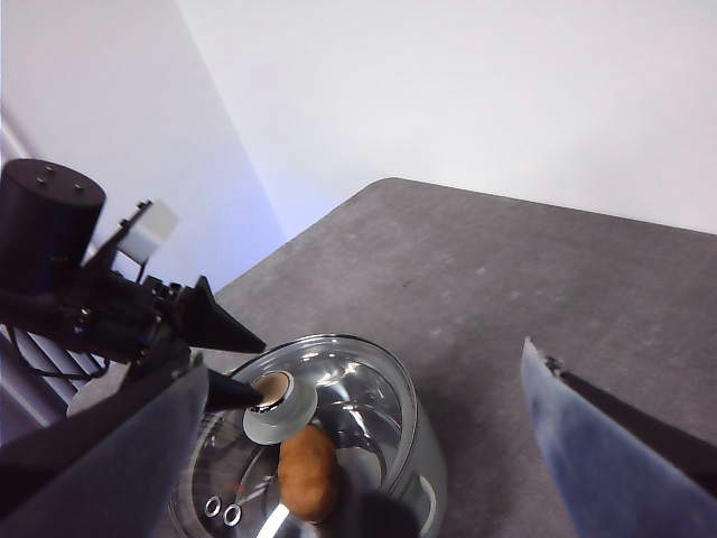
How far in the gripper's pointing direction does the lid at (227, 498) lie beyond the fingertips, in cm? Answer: 26 centimetres
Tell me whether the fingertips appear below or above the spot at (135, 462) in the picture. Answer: above
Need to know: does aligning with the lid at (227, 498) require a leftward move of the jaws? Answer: yes
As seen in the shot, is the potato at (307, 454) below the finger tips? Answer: yes
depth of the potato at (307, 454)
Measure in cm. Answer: 47 centimetres
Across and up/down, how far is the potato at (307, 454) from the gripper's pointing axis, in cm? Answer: 6 centimetres to the left, 26 centimetres down
